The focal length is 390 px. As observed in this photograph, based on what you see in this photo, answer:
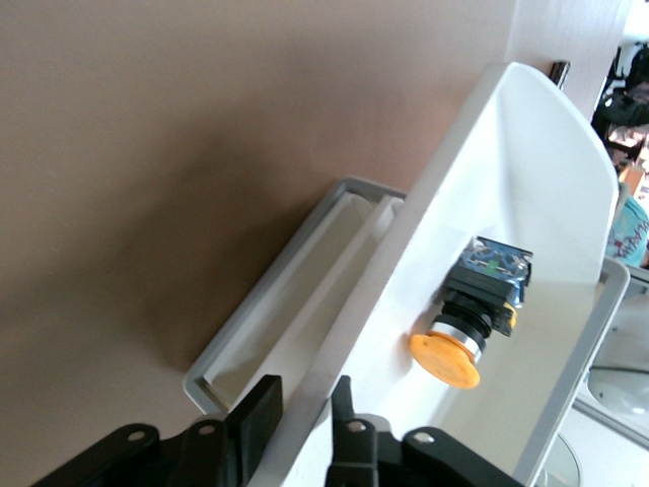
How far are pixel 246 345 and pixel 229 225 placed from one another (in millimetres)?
122

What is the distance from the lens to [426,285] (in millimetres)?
242

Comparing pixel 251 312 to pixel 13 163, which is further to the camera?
pixel 251 312

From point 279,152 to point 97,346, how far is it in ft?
0.755

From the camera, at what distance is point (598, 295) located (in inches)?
12.54

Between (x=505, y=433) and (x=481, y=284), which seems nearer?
(x=481, y=284)

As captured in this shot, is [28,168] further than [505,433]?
No

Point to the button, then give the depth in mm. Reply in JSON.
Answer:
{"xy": [469, 317], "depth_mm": 237}

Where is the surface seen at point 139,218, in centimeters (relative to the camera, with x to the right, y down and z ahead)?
(-14.5, -2.3, 30.2)

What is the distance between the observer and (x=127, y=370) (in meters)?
0.346

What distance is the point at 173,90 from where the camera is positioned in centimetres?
28.4

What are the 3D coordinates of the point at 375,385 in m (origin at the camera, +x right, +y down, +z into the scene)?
(0.028, 0.081, 0.233)

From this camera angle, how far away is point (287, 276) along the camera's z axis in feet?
1.353

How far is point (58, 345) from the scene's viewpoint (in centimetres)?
29.3

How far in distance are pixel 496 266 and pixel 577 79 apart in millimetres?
1012

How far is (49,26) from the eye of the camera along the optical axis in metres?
0.221

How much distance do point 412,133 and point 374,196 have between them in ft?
0.524

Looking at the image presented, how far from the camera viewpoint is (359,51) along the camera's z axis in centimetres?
40.4
